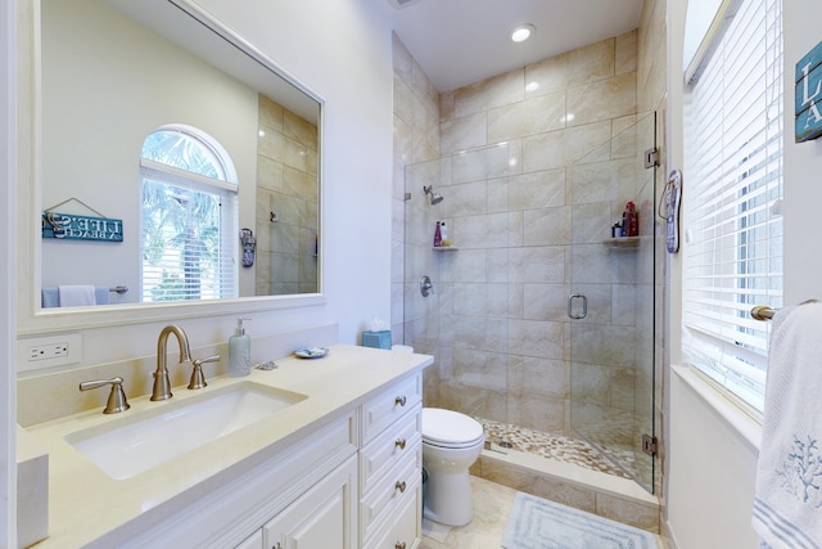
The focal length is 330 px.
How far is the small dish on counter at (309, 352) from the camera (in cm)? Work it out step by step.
Opposite edges: (293, 354), (328, 352)
Physical span ≈ 15.1 cm
Span in the image = √((328 - 293)² + (354 - 352)²) = 35 px
Distance = focal length · physical span / span in the image = 330 · 15.1 / 35 = 142.4 cm
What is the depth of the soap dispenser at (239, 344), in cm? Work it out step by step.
Opposite edges: (239, 318), (239, 376)
Physical span ≈ 20.3 cm
Span in the image = 376 - 318 = 58 px
Distance = focal length · physical span / span in the image = 330 · 20.3 / 58 = 115.5 cm
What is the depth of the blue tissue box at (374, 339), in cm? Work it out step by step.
Opposite edges: (361, 339), (391, 339)
Physical span ≈ 16.7 cm
Span in the image = 391 - 361 = 30 px
Distance = focal length · physical span / span in the image = 330 · 16.7 / 30 = 183.7 cm
